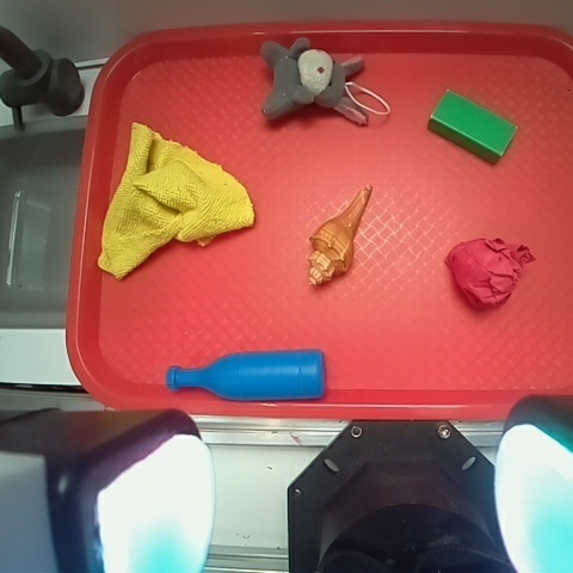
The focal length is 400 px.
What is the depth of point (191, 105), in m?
0.325
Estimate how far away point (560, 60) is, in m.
0.319
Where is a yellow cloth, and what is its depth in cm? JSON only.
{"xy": [171, 201], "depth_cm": 30.0}
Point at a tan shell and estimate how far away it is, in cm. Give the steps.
Pixel: (337, 236)
Opposite edges: (317, 229), (354, 239)
Size in pixels = sqrt((354 - 317)^2 + (239 - 229)^2) = 38 px
True size ≈ 2.9 cm
Depth = focal length * true size / size in pixels = 400 * 2.9 / 38 = 30.5 cm
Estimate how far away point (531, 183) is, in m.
0.313
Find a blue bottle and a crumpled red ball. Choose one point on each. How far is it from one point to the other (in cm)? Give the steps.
Blue bottle: pixel (253, 374), depth ≈ 27.4 cm
Crumpled red ball: pixel (490, 270), depth ≈ 27.7 cm
Gap in the image plane ≈ 18.1 cm
Depth gap = 27.7 - 27.4 = 0.3 cm
Total distance = sqrt(gap in the image plane^2 + depth gap^2) = sqrt(18.1^2 + 0.3^2) = 18.1 cm
